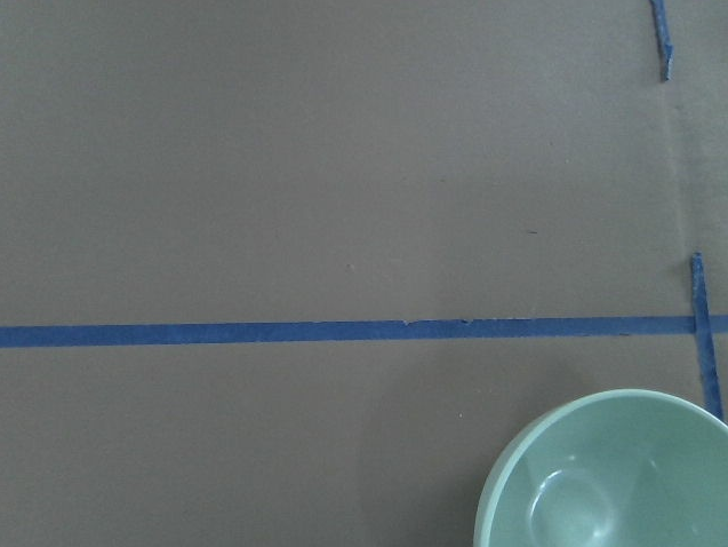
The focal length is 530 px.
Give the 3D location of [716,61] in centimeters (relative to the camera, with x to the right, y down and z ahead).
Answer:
(21.7, -13.1, 32.7)

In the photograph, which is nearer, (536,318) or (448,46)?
(536,318)

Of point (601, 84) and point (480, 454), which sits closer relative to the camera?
point (480, 454)

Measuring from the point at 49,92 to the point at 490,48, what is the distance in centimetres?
24.4

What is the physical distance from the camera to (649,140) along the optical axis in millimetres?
311

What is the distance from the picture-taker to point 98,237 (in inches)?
10.48

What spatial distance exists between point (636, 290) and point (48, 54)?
13.42 inches

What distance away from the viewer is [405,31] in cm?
30.7

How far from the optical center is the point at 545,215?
0.966 ft

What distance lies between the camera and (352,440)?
0.261 m

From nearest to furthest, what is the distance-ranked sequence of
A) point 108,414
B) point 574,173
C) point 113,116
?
point 108,414 < point 113,116 < point 574,173

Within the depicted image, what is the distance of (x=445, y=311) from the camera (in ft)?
0.912

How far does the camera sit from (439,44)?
0.308 m

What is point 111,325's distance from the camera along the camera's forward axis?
25.9cm

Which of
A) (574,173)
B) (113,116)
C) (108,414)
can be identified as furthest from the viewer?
(574,173)

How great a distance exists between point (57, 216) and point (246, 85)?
0.389ft

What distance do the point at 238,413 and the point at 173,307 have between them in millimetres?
62

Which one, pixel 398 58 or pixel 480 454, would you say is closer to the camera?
pixel 480 454

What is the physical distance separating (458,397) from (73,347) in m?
0.190

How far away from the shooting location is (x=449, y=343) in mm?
275

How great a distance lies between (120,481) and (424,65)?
267 mm

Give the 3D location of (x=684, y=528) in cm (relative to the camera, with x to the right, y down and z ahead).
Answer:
(15.3, 12.2, 25.2)

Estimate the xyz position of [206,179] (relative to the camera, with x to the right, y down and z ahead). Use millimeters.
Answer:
(-82, -49, 278)
